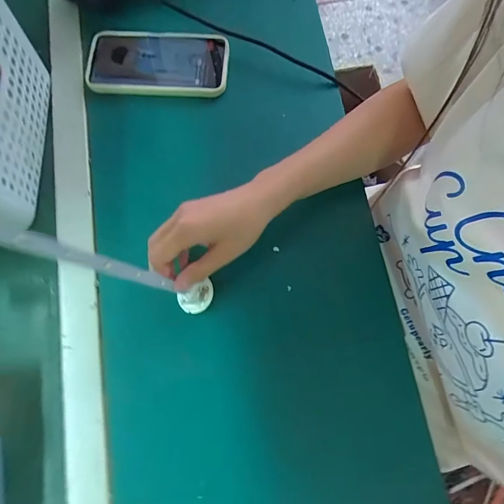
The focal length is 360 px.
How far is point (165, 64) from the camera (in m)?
0.408
